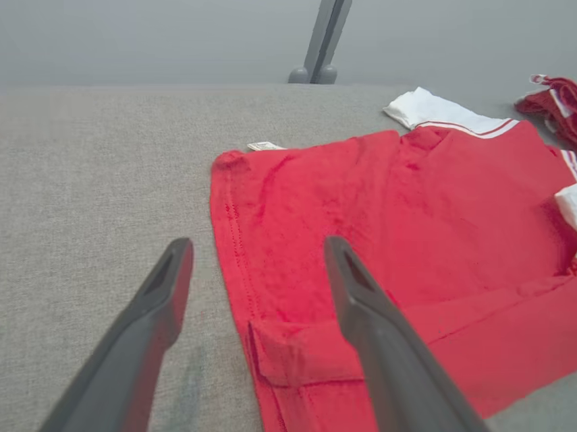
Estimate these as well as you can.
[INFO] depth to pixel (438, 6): 0.666 meters.
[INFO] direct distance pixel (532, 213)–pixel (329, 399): 0.245 meters.
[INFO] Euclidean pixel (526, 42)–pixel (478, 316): 0.911 meters.
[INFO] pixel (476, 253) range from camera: 0.265 meters.
